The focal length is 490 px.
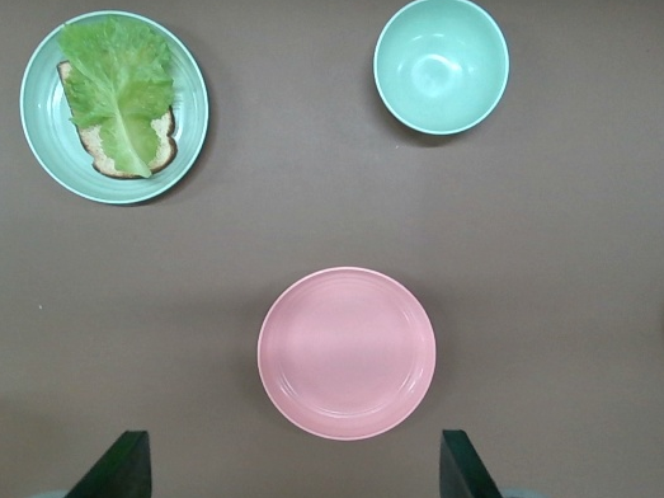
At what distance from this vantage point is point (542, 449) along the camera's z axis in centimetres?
58.0

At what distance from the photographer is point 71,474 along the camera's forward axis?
0.577 metres

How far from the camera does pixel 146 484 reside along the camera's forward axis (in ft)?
0.475

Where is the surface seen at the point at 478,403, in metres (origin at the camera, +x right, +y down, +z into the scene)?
(0.171, 0.181, 0.575)

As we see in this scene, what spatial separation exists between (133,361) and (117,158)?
0.762ft

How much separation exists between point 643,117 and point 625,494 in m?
0.444

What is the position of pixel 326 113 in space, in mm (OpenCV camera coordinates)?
(-6, -149, 544)

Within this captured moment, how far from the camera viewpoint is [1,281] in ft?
1.826

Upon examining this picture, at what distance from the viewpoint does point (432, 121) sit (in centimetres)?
53.0

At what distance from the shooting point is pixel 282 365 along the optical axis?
56.1 cm

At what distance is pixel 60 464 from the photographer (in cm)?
57.6

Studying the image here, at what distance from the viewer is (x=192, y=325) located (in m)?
0.564

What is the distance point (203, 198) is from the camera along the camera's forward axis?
0.551m

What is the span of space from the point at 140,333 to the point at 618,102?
599mm

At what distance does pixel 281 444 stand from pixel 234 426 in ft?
0.195

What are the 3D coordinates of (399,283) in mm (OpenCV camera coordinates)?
(73, 38, 540)

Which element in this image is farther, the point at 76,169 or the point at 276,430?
the point at 276,430

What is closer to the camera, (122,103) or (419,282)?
(122,103)

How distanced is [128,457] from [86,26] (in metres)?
0.511

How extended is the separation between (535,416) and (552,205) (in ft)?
0.812

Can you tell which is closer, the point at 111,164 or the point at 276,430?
the point at 111,164
